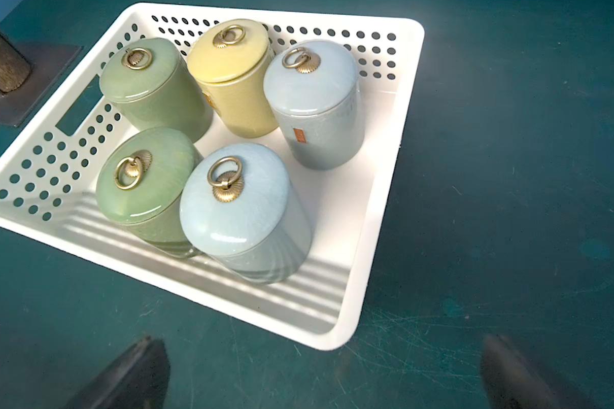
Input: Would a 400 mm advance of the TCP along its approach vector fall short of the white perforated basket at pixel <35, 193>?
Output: no
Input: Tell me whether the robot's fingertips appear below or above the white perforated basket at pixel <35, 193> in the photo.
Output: below
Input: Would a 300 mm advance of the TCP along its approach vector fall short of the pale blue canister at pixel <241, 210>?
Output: no
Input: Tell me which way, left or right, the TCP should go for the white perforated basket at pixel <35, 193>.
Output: left
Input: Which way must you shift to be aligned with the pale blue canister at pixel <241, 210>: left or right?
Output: left
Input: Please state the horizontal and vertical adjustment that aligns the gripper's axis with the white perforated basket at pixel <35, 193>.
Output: left by 269 mm, down by 74 mm
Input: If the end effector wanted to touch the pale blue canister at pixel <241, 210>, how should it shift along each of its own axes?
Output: left by 51 mm, down by 35 mm, forward by 130 mm
